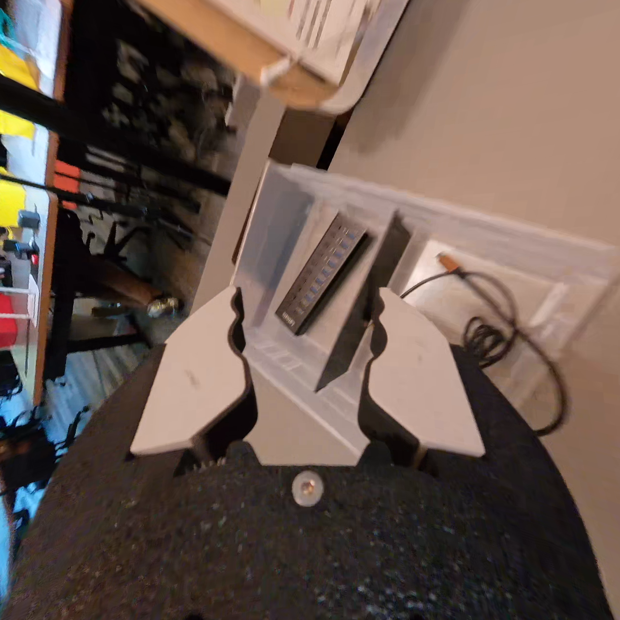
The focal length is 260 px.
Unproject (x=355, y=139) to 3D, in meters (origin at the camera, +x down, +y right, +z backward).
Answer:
(-0.212, 0.057, -0.324)

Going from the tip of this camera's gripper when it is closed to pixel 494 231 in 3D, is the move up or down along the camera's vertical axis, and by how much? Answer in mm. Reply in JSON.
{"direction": "up", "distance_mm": 43}

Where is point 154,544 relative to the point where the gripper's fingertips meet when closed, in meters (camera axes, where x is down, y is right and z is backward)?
(0.049, -0.025, 0.101)

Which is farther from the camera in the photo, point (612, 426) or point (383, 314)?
point (612, 426)

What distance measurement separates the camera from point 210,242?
5.045 feet

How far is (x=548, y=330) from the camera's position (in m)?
0.193

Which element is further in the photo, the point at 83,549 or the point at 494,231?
the point at 494,231

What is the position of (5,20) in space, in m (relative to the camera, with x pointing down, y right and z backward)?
(-1.219, -1.285, -1.097)

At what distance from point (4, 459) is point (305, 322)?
3250 mm

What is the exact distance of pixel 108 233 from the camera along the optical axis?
84.99 inches

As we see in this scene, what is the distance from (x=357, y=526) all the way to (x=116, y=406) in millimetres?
64

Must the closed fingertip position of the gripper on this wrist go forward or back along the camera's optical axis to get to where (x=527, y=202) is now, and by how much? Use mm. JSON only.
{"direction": "forward", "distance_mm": 92}

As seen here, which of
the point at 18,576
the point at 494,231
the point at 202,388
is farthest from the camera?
the point at 494,231

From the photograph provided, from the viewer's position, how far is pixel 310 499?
0.051 meters

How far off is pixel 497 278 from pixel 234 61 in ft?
0.953

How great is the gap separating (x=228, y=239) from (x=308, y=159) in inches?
7.57

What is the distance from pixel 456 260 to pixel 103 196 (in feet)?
9.860

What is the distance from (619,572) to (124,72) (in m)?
2.410

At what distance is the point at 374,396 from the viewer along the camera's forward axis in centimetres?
7.1

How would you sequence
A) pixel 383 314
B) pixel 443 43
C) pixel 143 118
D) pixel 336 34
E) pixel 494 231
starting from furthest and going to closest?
pixel 143 118
pixel 443 43
pixel 336 34
pixel 494 231
pixel 383 314

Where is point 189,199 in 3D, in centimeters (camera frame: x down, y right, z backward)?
(-69.0, -75.5, -162.4)

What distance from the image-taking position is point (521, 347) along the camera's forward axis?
0.795ft

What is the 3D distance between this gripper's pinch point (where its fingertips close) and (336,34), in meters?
0.216

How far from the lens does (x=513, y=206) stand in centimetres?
24.1

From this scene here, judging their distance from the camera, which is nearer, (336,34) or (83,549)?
(83,549)

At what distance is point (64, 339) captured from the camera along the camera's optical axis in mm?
1482

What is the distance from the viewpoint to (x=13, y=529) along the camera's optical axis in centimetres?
188.1
